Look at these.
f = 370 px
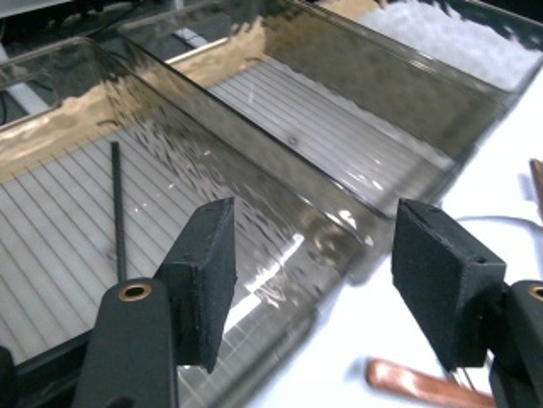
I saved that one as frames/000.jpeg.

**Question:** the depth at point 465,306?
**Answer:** 0.071m

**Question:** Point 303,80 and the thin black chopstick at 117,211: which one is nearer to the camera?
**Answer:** the thin black chopstick at 117,211

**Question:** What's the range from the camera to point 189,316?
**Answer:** 0.074m

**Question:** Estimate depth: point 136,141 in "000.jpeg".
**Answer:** 0.314m

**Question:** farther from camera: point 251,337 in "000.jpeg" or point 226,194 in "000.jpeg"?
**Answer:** point 226,194 in "000.jpeg"

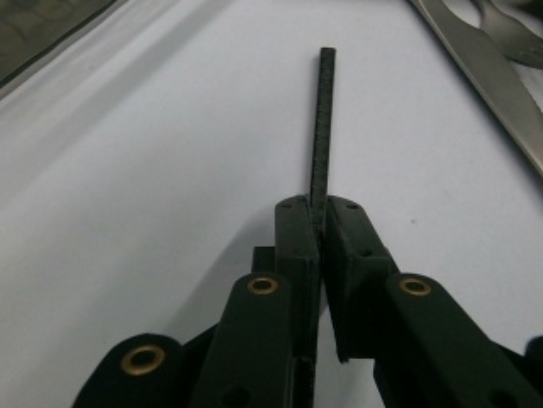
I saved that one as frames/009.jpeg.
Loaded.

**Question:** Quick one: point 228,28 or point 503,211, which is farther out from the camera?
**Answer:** point 228,28

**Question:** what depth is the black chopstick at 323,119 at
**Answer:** 0.131m

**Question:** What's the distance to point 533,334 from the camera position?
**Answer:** 0.108m

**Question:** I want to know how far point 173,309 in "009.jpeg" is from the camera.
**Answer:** 0.107m

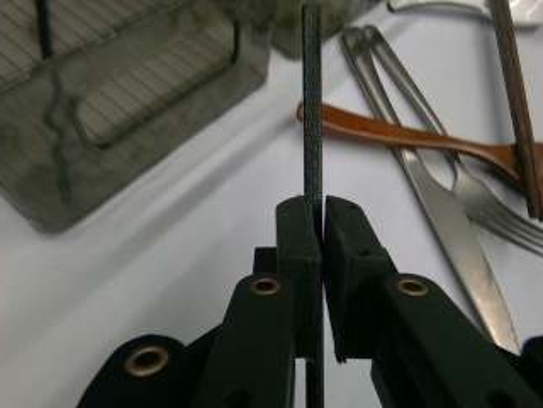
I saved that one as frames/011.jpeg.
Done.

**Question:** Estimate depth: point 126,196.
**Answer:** 0.186m

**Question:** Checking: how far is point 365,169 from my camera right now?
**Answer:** 0.205m

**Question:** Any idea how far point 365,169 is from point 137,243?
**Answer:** 0.125m

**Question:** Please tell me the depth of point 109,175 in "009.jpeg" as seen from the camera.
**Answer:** 0.122m

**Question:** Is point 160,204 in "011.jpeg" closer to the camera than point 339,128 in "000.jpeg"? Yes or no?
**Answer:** yes

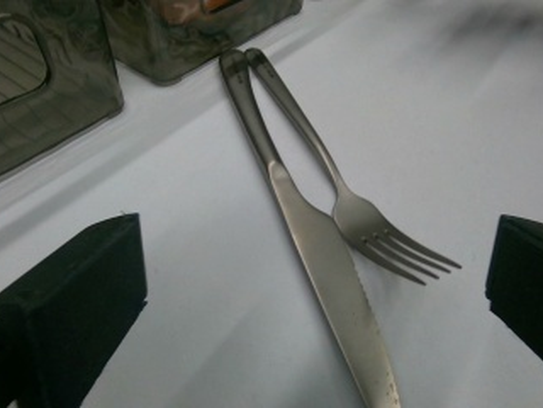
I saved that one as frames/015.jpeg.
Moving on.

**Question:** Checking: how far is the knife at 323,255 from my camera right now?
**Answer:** 0.151m

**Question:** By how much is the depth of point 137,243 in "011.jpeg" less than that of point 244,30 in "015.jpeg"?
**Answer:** 0.073m

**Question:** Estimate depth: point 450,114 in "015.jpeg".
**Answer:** 0.226m

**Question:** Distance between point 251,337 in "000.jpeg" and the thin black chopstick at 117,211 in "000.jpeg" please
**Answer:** 0.132m

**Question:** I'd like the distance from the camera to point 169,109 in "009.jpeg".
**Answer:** 0.134m

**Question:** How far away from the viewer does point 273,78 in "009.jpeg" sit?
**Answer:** 0.142m

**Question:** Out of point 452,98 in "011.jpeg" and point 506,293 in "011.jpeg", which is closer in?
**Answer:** point 506,293 in "011.jpeg"

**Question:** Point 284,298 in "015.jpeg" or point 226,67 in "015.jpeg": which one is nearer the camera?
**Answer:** point 284,298 in "015.jpeg"

